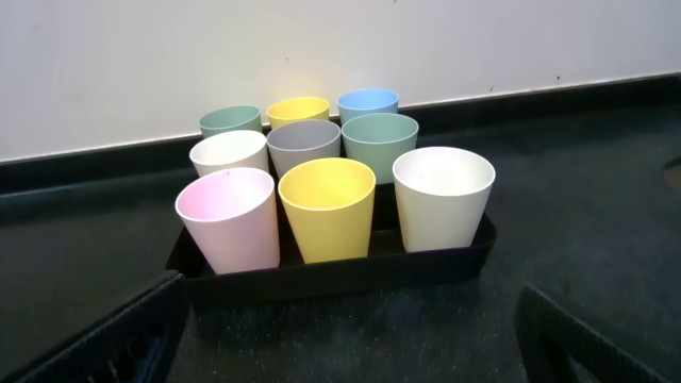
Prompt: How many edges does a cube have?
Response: Twelve edges

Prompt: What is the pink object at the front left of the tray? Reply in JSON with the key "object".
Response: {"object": "cup"}

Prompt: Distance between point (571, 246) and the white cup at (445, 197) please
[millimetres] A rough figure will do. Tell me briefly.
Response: Measured point to point, point (571, 246) and the white cup at (445, 197) are 154 mm apart.

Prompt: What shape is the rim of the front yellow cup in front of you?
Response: Round, like a circle

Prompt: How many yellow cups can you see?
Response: You can see two yellow cups.

